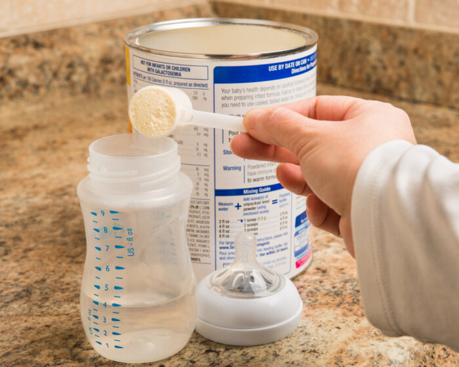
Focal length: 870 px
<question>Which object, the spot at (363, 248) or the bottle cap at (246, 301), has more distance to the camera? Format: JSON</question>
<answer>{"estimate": "bottle cap at (246, 301)"}</answer>
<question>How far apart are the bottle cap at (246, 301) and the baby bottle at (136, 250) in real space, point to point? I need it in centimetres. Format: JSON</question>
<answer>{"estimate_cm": 7.8}</answer>
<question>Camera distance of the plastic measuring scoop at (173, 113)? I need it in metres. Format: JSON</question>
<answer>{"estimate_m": 0.542}</answer>
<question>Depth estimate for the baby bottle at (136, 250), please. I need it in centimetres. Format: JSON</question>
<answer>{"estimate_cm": 53.3}</answer>
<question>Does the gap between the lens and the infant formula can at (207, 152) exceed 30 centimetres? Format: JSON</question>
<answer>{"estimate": true}</answer>
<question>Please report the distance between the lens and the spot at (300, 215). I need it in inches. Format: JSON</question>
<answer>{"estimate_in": 24.1}</answer>
